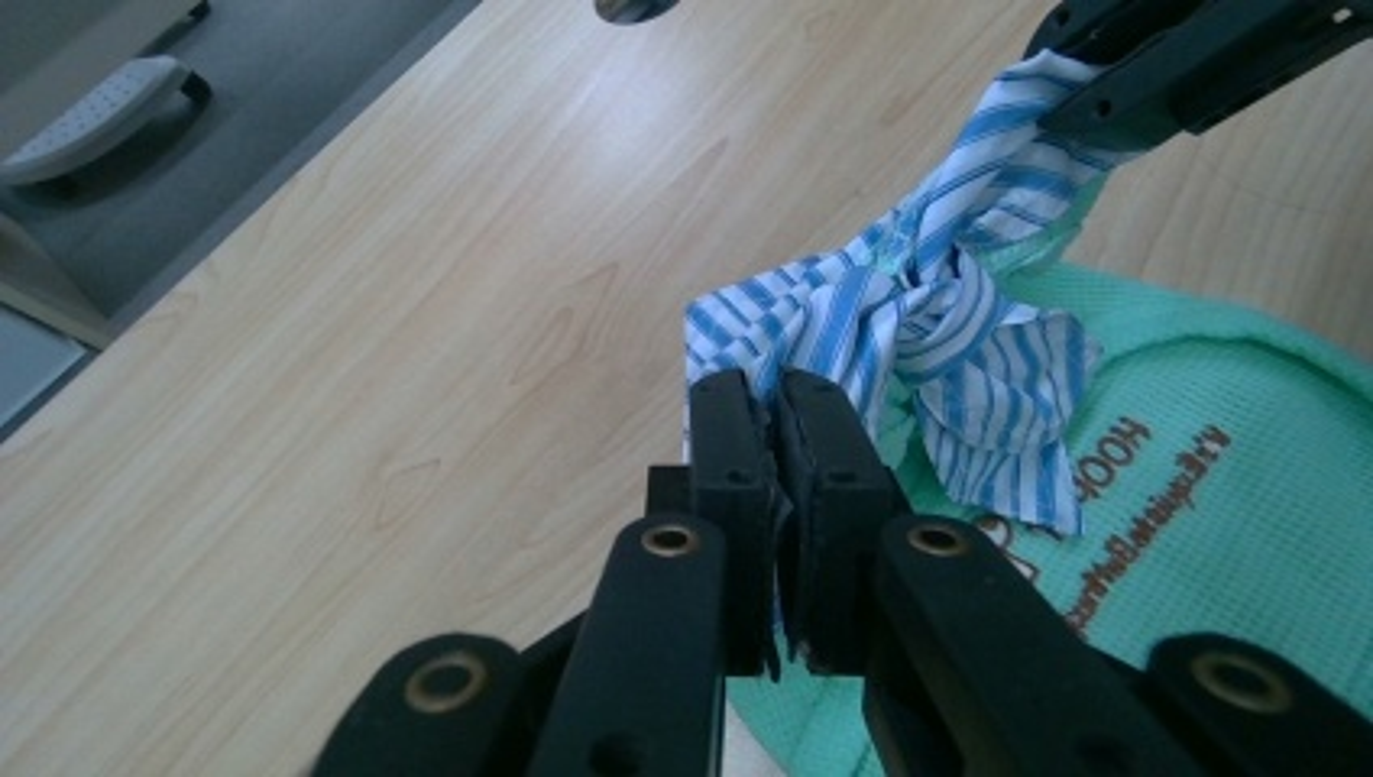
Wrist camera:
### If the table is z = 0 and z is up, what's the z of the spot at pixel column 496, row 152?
0.0 cm

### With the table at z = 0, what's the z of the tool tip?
10.5 cm

